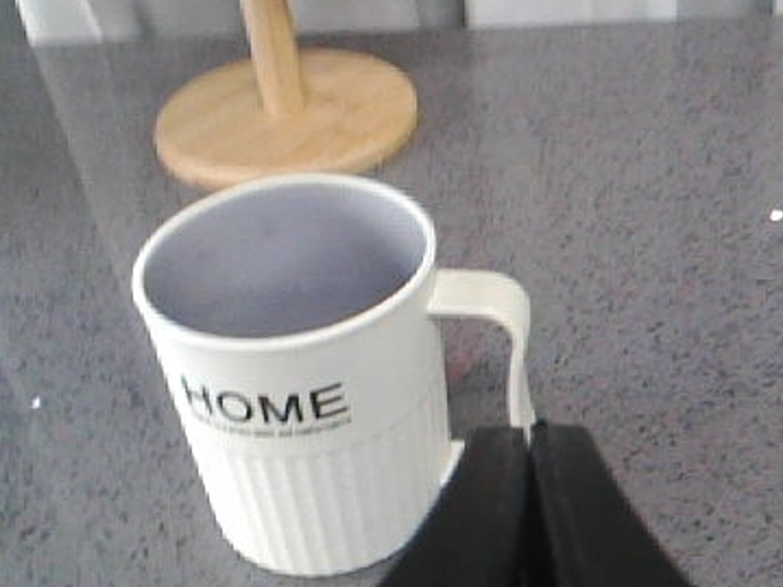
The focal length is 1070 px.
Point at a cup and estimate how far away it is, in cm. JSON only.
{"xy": [291, 293], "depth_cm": 35.2}
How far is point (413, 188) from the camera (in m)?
0.506
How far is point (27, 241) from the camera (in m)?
0.486
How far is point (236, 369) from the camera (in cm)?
27.3
